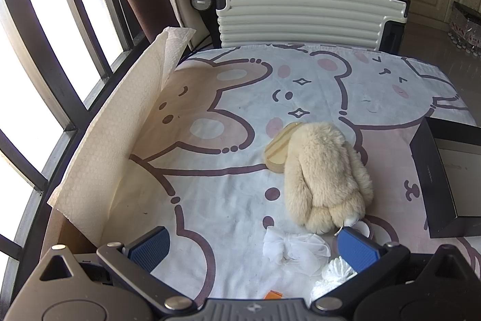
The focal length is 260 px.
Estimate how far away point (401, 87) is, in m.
0.488
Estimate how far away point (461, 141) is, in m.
0.352
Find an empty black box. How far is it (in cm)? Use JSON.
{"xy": [466, 179], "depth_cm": 33.9}
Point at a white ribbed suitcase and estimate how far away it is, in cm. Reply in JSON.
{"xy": [305, 8], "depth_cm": 51.1}
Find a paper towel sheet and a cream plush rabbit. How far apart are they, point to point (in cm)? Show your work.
Paper towel sheet: pixel (117, 132), depth ≈ 33.4 cm
Cream plush rabbit: pixel (326, 172), depth ≈ 29.3 cm
Gap in the image plane ≈ 29.0 cm
Depth gap = 33.4 - 29.3 = 4.1 cm
Distance = √(gap in the image plane² + depth gap²) = √(29.0² + 4.1²) = 29.3 cm
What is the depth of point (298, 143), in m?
0.329
